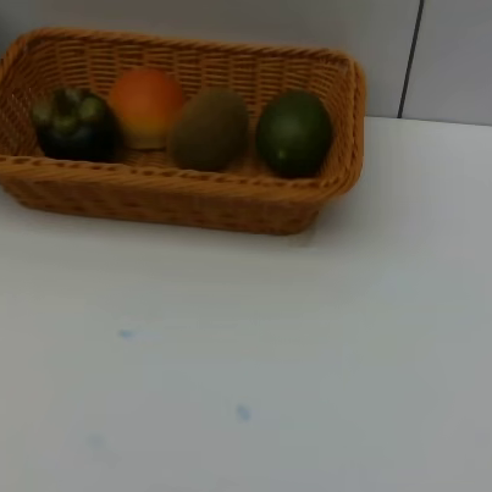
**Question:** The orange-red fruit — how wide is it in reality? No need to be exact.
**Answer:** 57 millimetres

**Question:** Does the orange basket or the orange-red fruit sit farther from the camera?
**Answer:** The orange-red fruit

